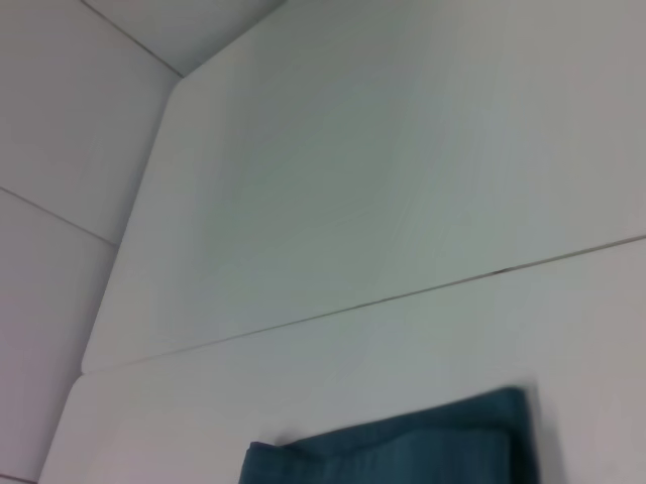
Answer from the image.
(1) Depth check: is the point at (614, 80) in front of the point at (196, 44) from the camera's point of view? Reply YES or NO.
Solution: YES
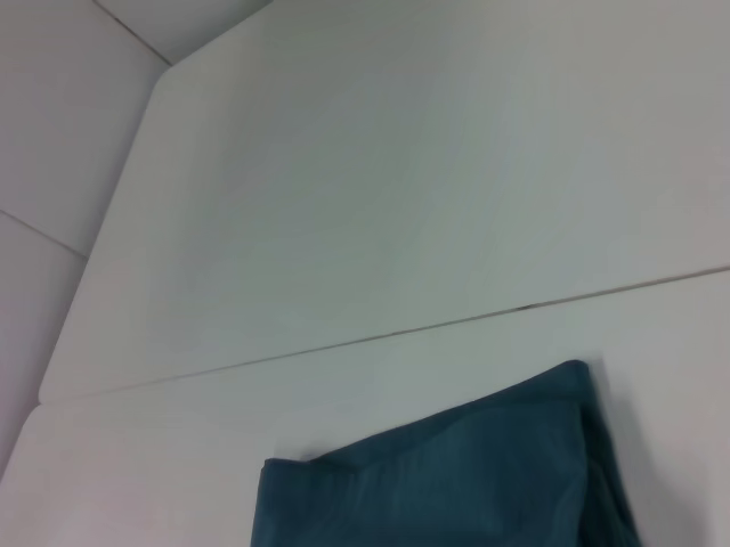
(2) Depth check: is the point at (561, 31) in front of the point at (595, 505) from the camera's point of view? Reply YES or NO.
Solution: NO
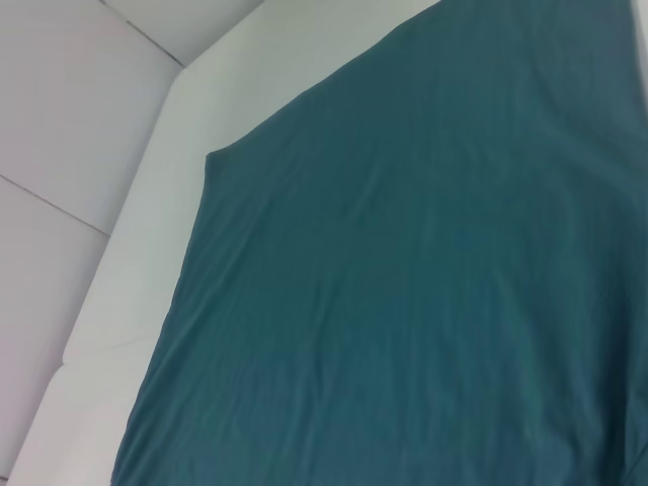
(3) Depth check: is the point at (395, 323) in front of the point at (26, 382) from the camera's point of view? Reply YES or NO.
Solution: YES
